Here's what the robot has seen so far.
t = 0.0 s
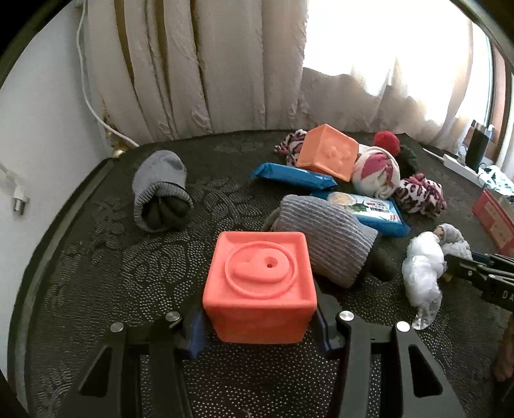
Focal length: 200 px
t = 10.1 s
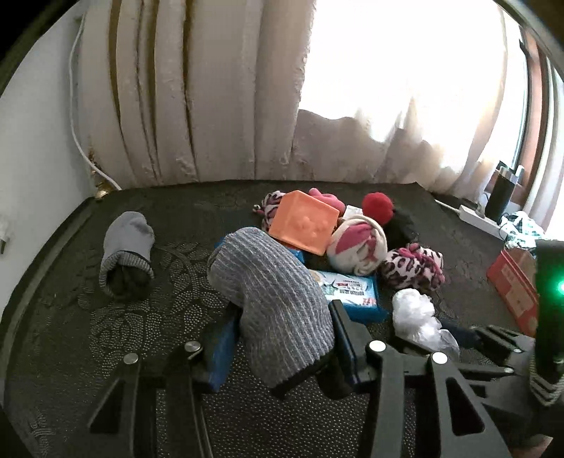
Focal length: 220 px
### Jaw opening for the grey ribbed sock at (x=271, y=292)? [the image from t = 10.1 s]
4.1 cm.

